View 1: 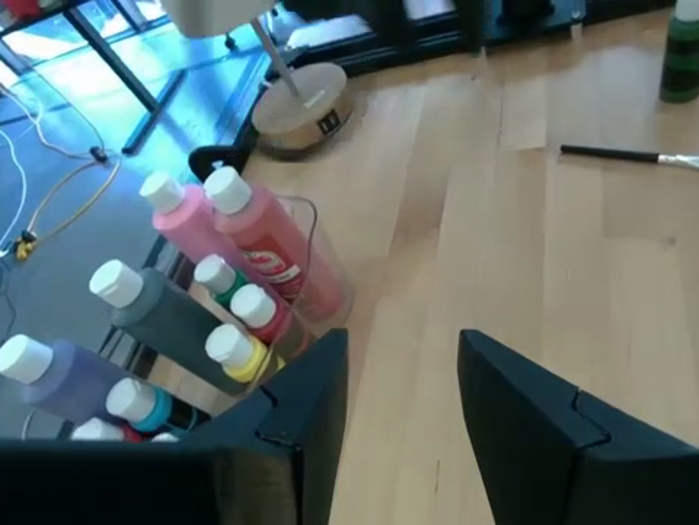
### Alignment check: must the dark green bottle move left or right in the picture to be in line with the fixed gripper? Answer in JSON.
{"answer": "left"}

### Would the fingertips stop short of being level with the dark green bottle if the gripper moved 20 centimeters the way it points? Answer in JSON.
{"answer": true}

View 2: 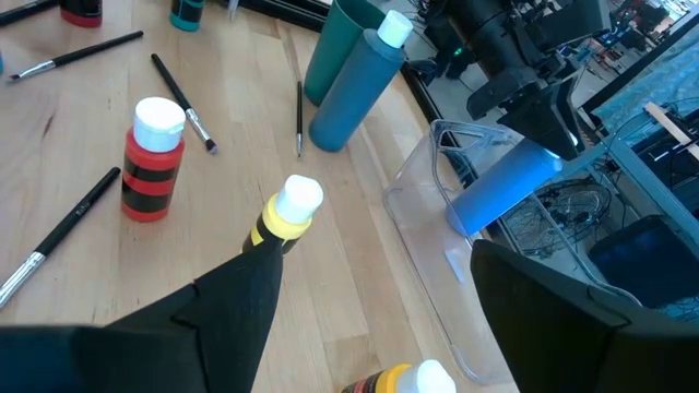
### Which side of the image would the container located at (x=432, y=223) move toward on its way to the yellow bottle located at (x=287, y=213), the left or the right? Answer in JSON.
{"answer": "left"}

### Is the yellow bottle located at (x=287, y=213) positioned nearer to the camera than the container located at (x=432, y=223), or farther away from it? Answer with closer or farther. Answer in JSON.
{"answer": "closer"}

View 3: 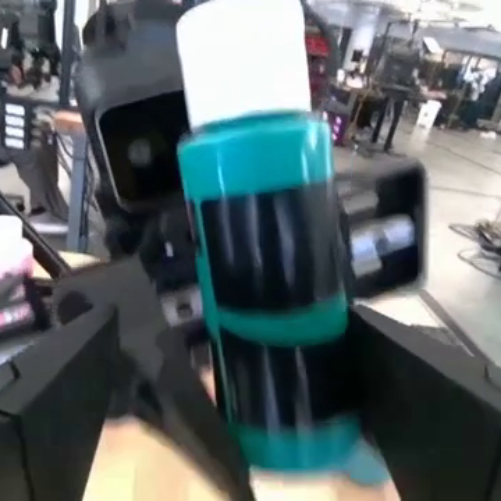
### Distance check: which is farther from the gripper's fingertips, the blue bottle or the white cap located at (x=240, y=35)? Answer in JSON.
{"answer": "white cap"}

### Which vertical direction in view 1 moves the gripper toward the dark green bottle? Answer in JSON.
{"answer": "up"}

